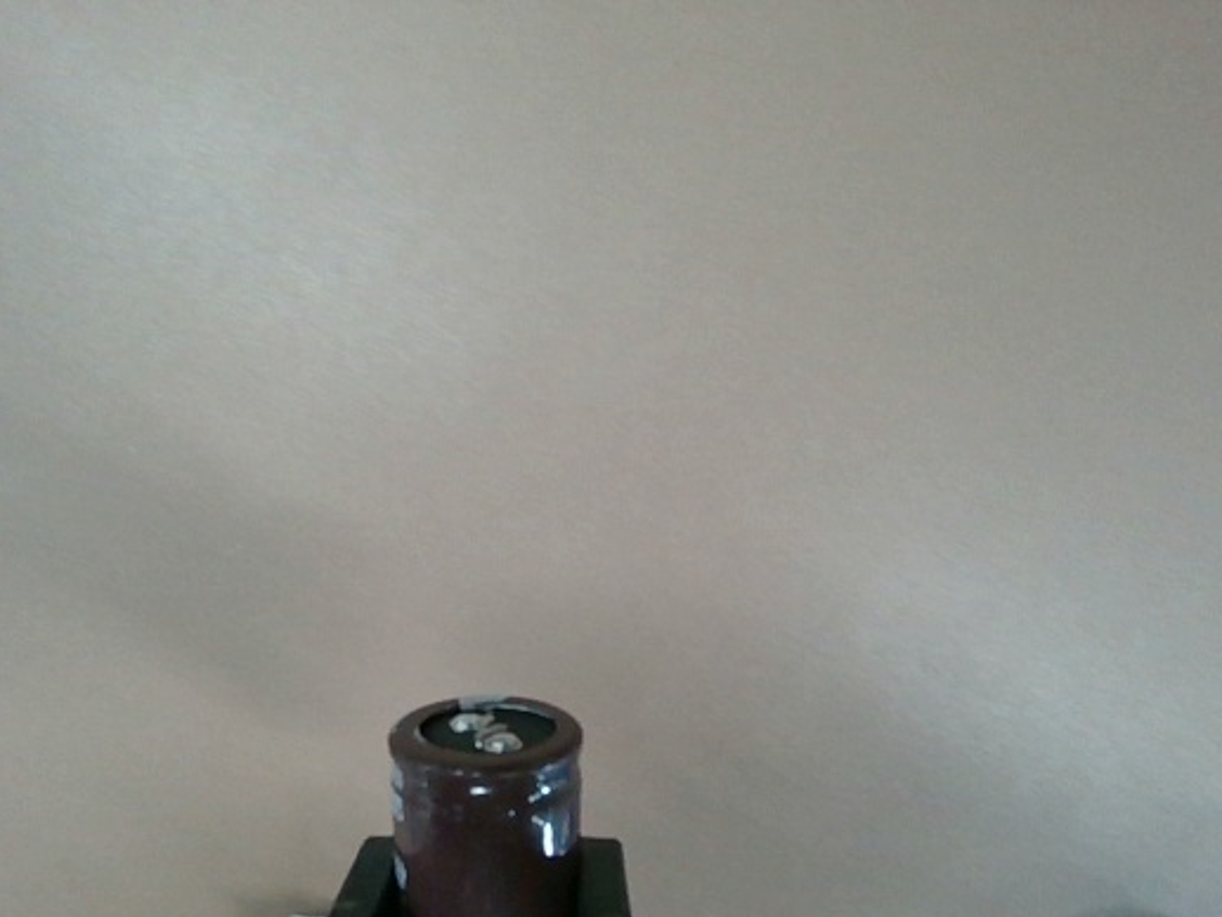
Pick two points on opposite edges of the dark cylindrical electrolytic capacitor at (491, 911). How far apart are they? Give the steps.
True size ≈ 2.6 cm
Endpoints: (405, 911), (575, 911)
Size in pixels = 575 − 405 = 170 px
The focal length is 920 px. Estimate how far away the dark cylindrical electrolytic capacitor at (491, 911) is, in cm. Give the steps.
Depth = focal length × true size ÷ size in pixels = 920 × 2.6 ÷ 170 = 14.1 cm
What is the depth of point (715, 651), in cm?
27.5
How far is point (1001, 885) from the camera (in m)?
0.285
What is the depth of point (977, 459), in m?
0.267
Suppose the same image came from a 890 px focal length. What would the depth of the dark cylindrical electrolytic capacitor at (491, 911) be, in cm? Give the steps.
Depth = focal length × true size ÷ size in pixels = 890 × 2.6 ÷ 170 = 13.6 cm
